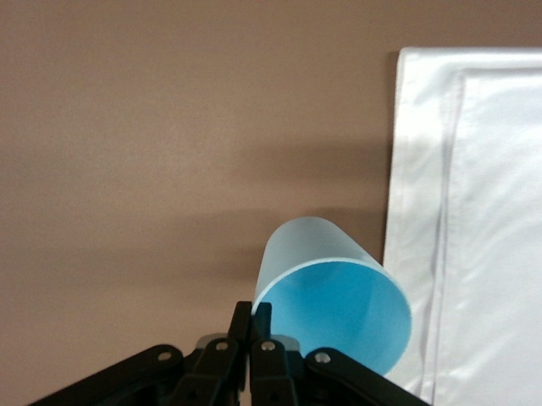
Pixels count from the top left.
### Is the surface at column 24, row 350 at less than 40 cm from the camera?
yep

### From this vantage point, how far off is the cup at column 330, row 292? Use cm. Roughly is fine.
Its depth is about 21 cm.

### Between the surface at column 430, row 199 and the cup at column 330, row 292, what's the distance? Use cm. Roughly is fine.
That's roughly 12 cm.

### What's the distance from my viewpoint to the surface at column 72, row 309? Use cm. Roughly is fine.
It's 28 cm away.

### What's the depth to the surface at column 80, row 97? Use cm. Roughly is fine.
I'd estimate 25 cm.

